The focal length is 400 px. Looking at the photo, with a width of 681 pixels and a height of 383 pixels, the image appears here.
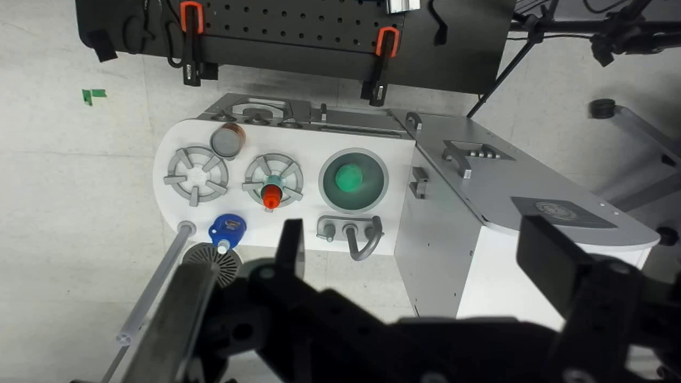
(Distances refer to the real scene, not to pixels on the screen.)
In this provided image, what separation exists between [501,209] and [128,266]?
1455mm

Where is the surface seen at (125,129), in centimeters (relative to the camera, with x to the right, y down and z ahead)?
(-72.3, -21.1, 133.8)

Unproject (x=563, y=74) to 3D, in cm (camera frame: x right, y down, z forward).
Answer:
(75.3, -39.5, 133.0)

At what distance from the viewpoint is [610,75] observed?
52.74 inches

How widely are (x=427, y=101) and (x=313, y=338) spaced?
4.351 feet

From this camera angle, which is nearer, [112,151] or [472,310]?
[472,310]

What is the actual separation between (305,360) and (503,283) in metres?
0.587

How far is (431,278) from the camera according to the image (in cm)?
76.0

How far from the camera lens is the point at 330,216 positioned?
96.5cm

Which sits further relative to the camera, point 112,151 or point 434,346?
point 112,151

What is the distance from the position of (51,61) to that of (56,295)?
0.921 m

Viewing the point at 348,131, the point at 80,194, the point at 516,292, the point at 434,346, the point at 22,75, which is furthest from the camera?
the point at 80,194

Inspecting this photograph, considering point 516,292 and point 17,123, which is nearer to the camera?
point 516,292

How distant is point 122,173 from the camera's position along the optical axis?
1.399 metres

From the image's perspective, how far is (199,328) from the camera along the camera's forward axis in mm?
93

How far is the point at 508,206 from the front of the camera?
63.9cm

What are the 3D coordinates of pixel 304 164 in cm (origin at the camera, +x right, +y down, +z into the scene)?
(-8.4, -6.3, 91.3)

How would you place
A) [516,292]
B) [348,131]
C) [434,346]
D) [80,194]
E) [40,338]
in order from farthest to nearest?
[40,338]
[80,194]
[348,131]
[516,292]
[434,346]

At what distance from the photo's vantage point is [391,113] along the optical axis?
118.2 centimetres

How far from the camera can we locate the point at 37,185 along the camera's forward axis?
139.7 cm

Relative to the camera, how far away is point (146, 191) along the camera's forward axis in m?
1.432

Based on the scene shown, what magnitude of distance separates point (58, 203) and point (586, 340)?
1.721 meters

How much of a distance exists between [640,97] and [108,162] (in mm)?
1866
